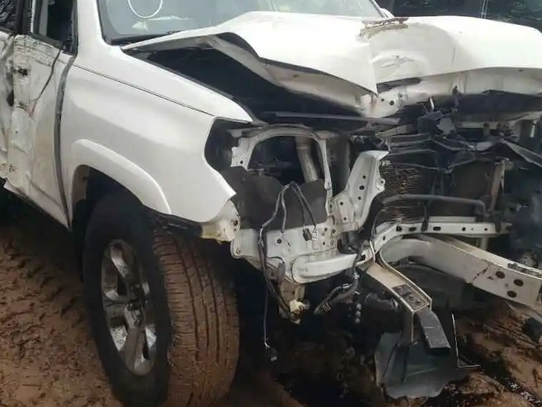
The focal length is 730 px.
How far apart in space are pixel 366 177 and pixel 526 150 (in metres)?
0.89

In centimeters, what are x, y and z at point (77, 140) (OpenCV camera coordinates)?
(-83, -27, 311)

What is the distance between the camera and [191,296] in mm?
2720

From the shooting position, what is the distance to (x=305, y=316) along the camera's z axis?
2.83m

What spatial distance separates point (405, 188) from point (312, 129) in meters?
0.68

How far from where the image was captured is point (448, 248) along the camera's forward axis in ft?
10.1

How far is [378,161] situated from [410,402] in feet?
3.98

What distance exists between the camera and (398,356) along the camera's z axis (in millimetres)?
2845

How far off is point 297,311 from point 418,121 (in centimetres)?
98

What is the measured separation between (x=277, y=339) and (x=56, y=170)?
138 cm

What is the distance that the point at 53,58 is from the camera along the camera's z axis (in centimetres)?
350

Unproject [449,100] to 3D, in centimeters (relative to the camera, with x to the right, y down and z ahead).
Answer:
(75, -44, 305)

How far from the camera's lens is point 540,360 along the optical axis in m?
3.63

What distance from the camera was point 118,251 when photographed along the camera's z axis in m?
3.10

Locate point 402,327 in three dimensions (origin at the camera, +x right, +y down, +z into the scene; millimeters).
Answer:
(495, 467, 2750)

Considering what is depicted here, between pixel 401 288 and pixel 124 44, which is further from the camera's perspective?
pixel 124 44

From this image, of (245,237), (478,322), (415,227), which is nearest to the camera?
(245,237)

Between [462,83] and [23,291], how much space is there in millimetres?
2867

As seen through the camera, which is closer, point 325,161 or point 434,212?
point 325,161

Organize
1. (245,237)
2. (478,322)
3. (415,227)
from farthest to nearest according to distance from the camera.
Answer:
(478,322) → (415,227) → (245,237)

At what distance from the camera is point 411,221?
10.1 ft

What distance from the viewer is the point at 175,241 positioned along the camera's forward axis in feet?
9.13

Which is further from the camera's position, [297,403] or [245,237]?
[297,403]
